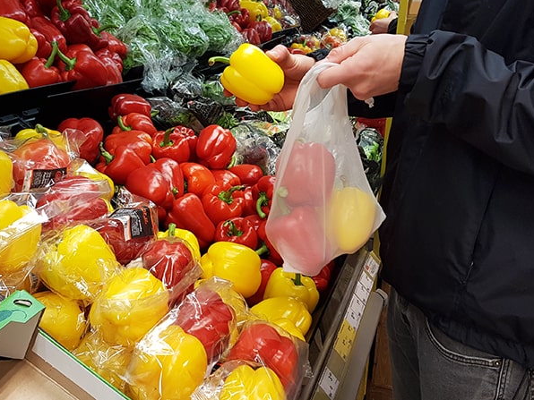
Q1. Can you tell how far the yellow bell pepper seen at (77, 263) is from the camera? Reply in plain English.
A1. Close to 37 inches.

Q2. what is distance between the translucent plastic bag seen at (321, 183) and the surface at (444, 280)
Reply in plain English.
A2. It comes to 7 inches.

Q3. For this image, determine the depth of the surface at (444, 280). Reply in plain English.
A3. Roughly 36 inches from the viewpoint.

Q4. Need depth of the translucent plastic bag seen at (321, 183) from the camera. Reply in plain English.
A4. Roughly 38 inches from the viewpoint.

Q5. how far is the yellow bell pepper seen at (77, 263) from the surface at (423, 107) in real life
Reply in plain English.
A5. Close to 17 inches.

